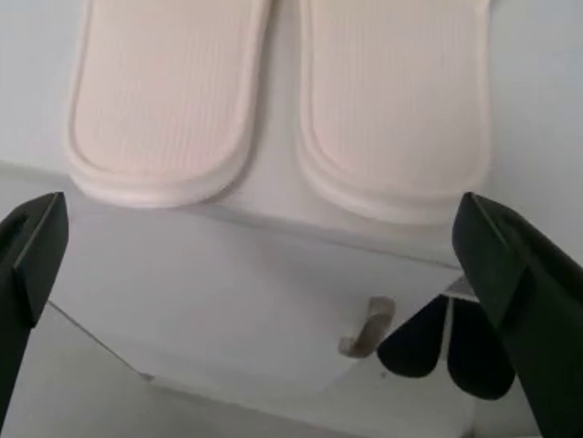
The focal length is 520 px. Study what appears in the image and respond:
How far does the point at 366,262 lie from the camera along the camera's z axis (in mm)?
237

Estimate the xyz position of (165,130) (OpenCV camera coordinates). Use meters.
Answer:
(-0.051, -0.036, 0.208)

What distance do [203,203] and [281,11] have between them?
102mm

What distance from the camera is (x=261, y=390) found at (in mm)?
727

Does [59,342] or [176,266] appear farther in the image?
[59,342]

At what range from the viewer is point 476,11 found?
0.253 meters

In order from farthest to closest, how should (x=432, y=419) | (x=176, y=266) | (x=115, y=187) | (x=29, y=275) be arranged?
(x=432, y=419) → (x=176, y=266) → (x=115, y=187) → (x=29, y=275)

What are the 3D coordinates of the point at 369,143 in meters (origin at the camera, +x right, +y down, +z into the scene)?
(0.030, -0.030, 0.213)

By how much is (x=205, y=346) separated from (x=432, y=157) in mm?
344

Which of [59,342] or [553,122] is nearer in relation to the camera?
[553,122]

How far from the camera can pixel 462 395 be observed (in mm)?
871

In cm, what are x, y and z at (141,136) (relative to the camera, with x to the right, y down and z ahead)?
(-6.1, -3.3, 20.5)

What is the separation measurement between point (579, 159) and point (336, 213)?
0.332 feet

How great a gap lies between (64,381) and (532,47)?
0.984m

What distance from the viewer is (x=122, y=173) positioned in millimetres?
199

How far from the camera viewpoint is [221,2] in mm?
239

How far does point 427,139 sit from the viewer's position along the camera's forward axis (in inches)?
8.54

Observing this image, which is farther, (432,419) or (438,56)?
(432,419)

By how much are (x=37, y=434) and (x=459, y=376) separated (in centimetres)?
76.5

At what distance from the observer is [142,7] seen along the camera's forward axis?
234 millimetres

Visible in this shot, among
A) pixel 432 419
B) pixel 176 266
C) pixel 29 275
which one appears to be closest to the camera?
pixel 29 275

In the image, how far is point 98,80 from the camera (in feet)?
0.705

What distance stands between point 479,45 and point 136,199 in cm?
16.4
